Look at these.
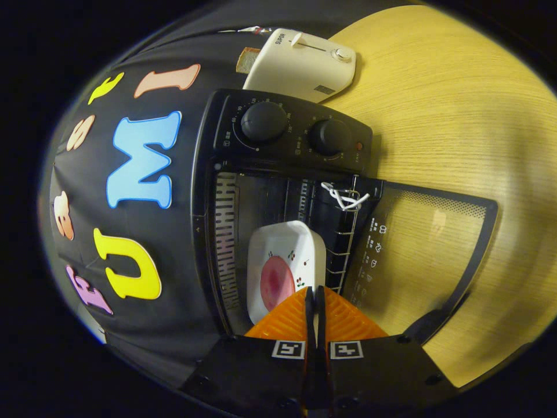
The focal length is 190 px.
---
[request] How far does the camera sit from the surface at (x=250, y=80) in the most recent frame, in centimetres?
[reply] 22.3 centimeters
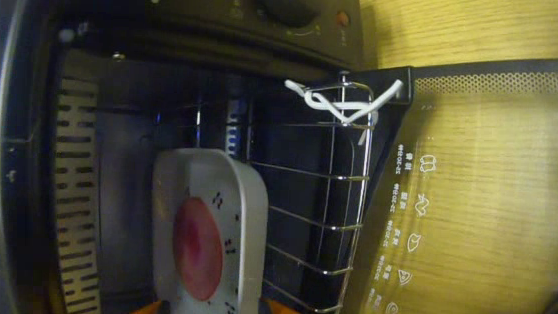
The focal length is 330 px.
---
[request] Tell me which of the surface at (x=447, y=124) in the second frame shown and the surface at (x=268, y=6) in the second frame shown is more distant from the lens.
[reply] the surface at (x=447, y=124) in the second frame shown
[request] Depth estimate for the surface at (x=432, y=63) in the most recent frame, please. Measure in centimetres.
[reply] 16.2 centimeters
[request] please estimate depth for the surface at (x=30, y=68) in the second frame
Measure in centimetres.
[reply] 7.4 centimeters
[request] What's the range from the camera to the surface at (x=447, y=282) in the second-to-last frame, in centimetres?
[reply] 10.7 centimeters
